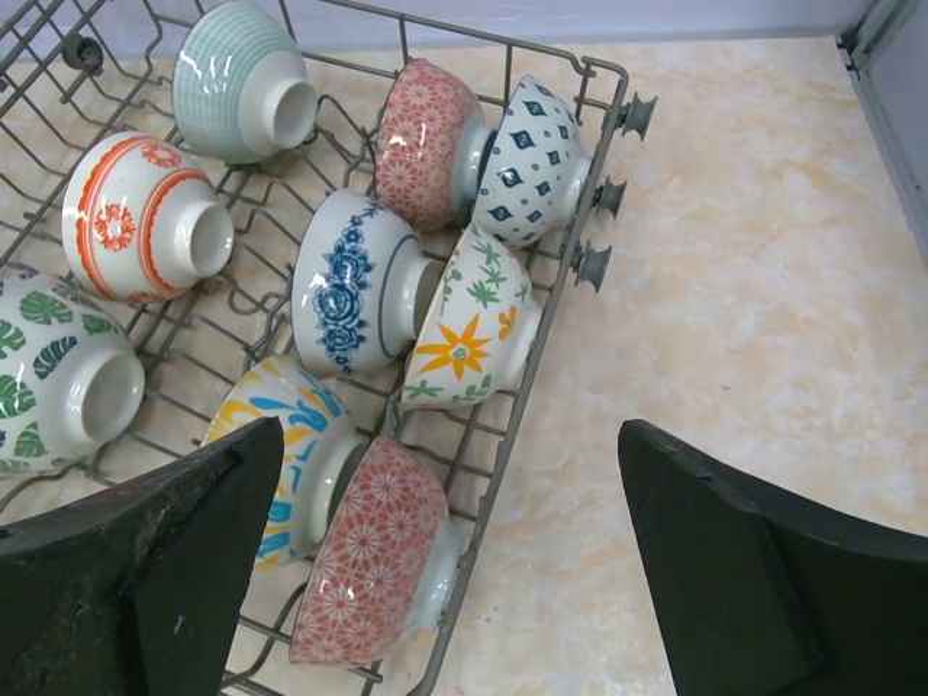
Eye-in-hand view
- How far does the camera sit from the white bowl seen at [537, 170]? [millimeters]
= 332
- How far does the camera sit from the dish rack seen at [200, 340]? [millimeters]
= 409
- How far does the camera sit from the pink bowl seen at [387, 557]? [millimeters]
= 238
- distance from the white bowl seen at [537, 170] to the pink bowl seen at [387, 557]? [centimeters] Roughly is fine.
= 23
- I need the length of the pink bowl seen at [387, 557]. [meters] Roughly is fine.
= 0.09
